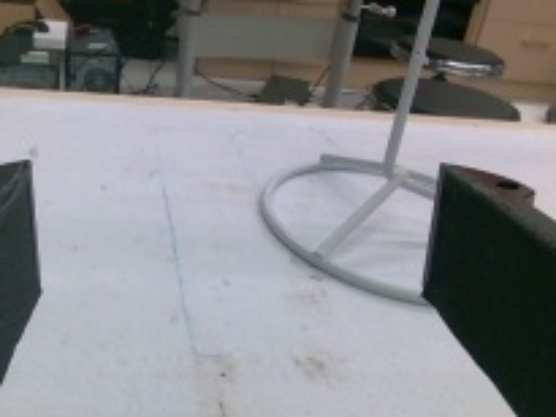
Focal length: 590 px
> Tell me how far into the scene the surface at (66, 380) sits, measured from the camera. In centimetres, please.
18.9cm.
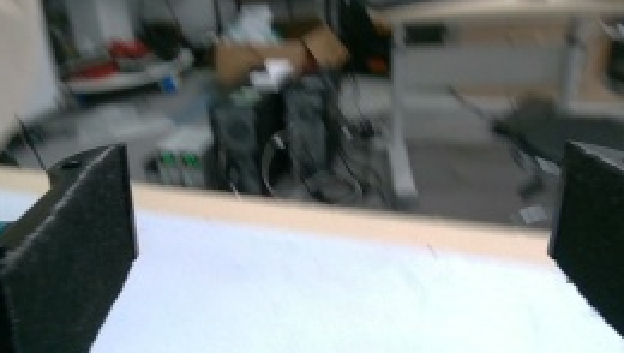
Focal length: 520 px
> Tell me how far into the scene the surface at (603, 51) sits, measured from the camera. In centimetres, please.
218.8cm.
